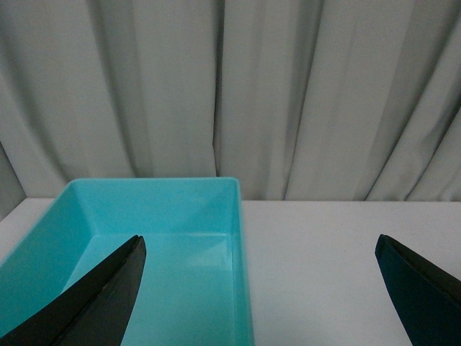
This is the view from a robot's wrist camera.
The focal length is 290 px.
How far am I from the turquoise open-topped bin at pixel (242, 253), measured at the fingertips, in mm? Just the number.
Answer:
186
